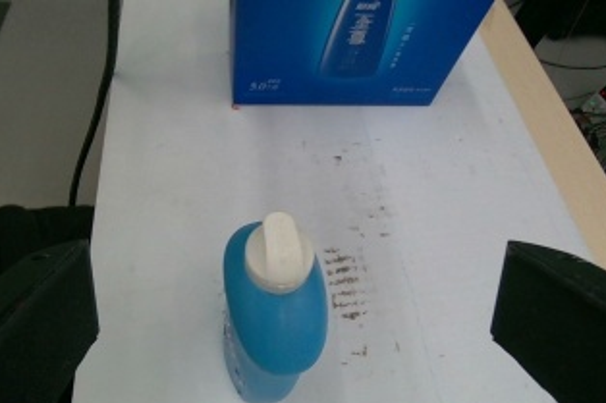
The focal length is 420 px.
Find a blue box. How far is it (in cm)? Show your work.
Location: (325, 53)
Endpoints: (232, 53), (460, 53)
Size in pixels = 460 - 232 = 228 px
Real size ≈ 24.3 cm
Depth = focal length * real size / size in pixels = 420 * 24.3 / 228 = 44.8 cm
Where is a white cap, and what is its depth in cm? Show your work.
Location: (278, 245)
Endpoints: (255, 231), (304, 280)
Size in pixels = sqrt((304 - 255)^2 + (280 - 231)^2) = 69 px
Real size ≈ 3.2 cm
Depth = focal length * real size / size in pixels = 420 * 3.2 / 69 = 19.5 cm
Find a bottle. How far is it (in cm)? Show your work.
Location: (276, 322)
Endpoints: (228, 308), (325, 308)
Size in pixels = 325 - 228 = 97 px
Real size ≈ 4.9 cm
Depth = focal length * real size / size in pixels = 420 * 4.9 / 97 = 21.2 cm
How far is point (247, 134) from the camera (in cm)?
47.5
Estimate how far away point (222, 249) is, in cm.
40.4
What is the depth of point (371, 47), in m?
0.435
